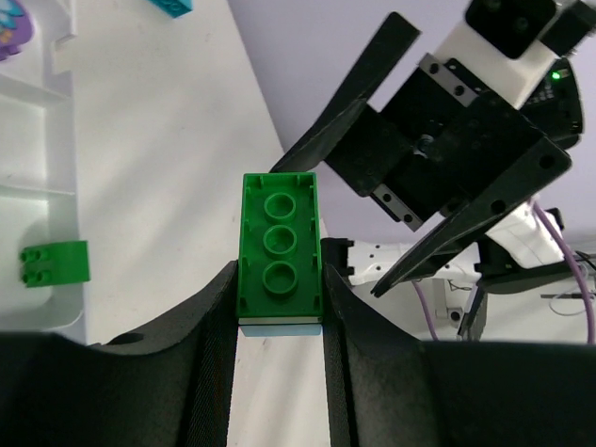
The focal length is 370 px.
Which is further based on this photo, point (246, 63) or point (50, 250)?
point (246, 63)

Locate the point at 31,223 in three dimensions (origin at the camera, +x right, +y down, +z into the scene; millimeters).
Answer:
(-212, 0, 289)

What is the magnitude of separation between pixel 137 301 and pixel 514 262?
47.9cm

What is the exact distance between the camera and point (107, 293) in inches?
13.84

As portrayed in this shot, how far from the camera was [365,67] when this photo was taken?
0.684 ft

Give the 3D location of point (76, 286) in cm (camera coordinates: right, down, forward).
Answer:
(-17.3, 4.9, 28.6)

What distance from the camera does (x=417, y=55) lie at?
66.2 centimetres

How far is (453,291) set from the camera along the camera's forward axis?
3.146 ft

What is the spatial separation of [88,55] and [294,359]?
0.608m

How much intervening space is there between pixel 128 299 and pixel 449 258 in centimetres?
30.9

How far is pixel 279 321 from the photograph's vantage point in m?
0.127

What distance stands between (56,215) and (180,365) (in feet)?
0.969

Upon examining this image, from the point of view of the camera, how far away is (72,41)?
0.350m

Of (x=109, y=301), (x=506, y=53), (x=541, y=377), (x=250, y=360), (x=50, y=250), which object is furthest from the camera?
(x=250, y=360)

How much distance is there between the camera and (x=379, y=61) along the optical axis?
207 mm

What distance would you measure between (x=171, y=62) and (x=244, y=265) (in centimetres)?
44.0

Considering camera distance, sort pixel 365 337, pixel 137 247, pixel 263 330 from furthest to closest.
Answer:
pixel 137 247, pixel 263 330, pixel 365 337

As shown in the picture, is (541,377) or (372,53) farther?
(372,53)

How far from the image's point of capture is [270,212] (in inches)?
6.09

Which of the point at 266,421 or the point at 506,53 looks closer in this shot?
the point at 506,53

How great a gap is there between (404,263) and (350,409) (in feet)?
0.395

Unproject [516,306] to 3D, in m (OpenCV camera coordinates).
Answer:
(0.617, 0.234, 1.030)

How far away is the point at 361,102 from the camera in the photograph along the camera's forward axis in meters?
0.208
